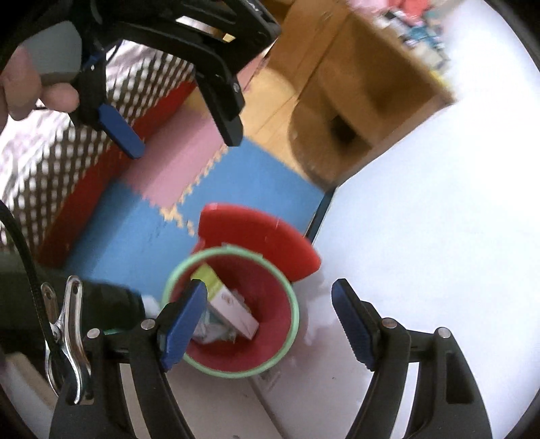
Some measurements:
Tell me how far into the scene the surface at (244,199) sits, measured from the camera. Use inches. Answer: 37.9 inches.
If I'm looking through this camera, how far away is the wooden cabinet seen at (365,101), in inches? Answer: 29.9 inches.
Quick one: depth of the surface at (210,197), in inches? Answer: 36.2 inches.
